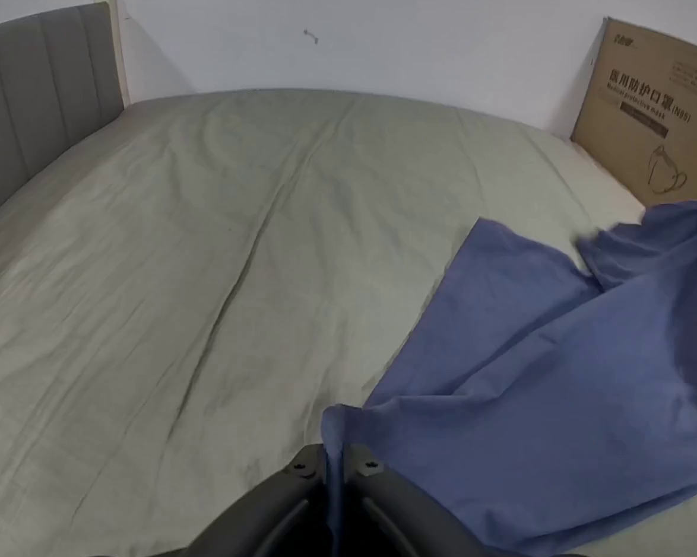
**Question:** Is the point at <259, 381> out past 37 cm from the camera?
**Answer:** no

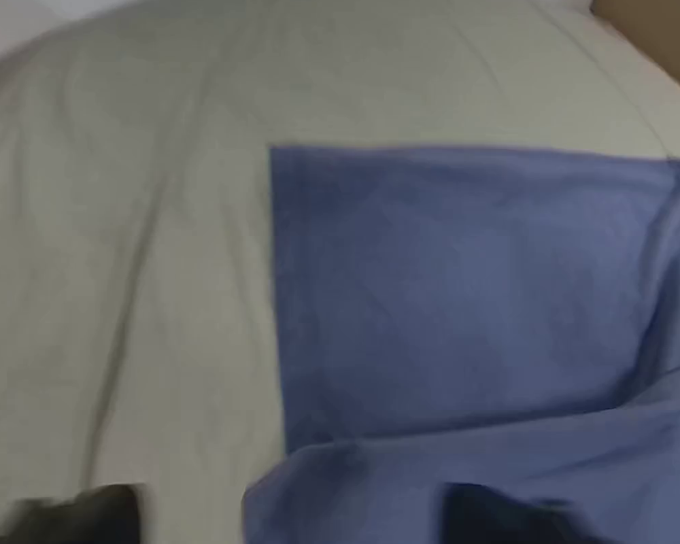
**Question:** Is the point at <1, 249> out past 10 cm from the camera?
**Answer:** yes

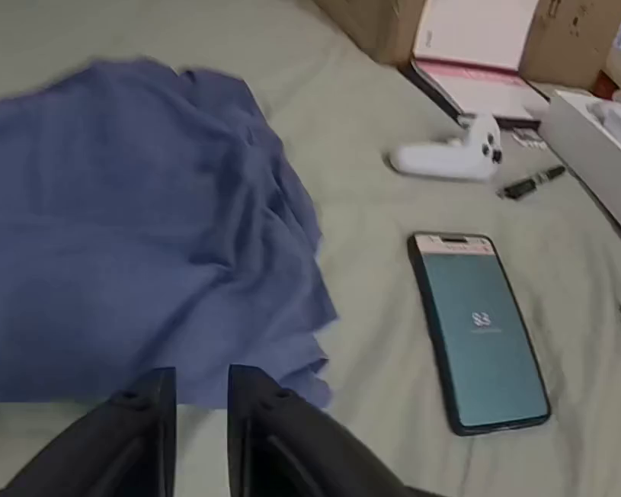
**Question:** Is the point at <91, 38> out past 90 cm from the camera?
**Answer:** no

